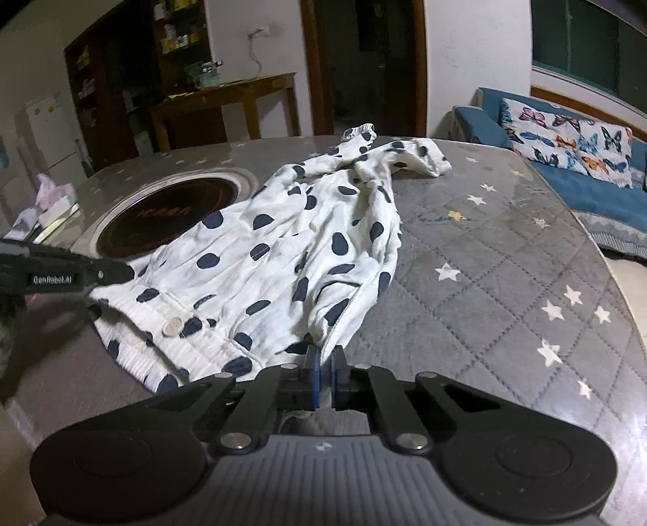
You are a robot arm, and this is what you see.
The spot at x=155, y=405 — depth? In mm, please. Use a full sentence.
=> Seen from the camera, the spot at x=155, y=405 lies at a depth of 67 mm.
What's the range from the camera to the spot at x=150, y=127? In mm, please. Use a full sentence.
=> From where the picture was taken, the spot at x=150, y=127 is about 3160 mm away.
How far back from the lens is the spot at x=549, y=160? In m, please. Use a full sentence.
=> The spot at x=549, y=160 appears at a camera distance of 1.306 m.
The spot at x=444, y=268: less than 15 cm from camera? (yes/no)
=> no
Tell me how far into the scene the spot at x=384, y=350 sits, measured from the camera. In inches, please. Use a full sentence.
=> From where the picture was taken, the spot at x=384, y=350 is about 7.6 in away.
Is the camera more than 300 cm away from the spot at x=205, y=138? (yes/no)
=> no
